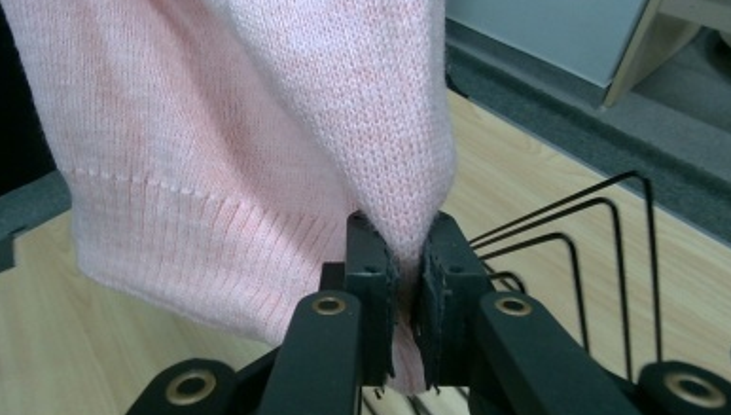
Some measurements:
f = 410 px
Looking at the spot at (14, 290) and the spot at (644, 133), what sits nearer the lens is the spot at (14, 290).
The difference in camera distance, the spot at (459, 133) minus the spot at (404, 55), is 0.406m.
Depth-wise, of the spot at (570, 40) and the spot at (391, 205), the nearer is the spot at (391, 205).
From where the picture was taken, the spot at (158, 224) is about 0.149m away.
